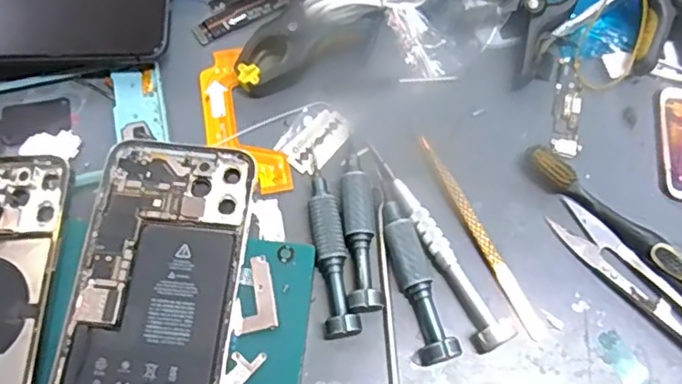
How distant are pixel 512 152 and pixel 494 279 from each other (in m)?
0.08

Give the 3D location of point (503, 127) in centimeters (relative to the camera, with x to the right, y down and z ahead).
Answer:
(9.5, -3.8, 34.3)

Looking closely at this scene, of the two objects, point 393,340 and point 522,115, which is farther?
point 522,115

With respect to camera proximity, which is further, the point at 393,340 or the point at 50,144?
the point at 50,144

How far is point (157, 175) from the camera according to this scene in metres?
0.31

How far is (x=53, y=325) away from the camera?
0.28 metres

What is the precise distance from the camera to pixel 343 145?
33.6 centimetres

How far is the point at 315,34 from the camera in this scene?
0.34 meters

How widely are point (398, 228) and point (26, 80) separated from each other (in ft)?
0.77

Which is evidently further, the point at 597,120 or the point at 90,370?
the point at 597,120

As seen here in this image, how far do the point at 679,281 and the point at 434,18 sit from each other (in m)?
0.20

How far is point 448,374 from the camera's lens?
0.957 feet

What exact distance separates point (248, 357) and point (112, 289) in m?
0.07

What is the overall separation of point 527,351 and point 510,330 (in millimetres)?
20

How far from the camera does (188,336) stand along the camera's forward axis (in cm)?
27.6

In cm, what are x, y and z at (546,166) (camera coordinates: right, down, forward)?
(11.1, -1.4, 31.9)

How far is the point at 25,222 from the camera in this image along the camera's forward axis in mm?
297

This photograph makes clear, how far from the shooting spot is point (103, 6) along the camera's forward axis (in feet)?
1.76

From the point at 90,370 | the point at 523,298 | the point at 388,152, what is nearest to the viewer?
the point at 90,370

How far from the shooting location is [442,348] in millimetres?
280

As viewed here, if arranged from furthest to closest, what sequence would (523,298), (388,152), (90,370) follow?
(388,152) → (523,298) → (90,370)

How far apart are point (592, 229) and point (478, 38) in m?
0.13

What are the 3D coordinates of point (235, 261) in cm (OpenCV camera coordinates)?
(-5.2, 3.4, 29.0)
